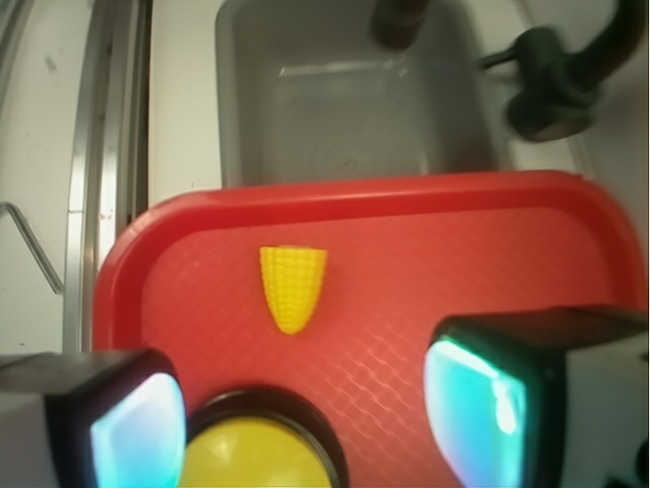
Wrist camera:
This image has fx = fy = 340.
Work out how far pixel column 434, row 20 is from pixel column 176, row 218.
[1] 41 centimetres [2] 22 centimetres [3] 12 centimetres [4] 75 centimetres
2
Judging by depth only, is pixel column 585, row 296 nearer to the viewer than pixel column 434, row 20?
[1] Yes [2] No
1
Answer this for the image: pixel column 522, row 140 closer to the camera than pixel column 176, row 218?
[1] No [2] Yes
1
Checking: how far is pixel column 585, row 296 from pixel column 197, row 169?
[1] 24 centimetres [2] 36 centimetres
1
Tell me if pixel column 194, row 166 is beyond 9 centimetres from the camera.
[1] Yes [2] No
1
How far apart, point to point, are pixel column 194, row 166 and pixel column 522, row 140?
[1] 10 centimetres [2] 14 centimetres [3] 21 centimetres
3
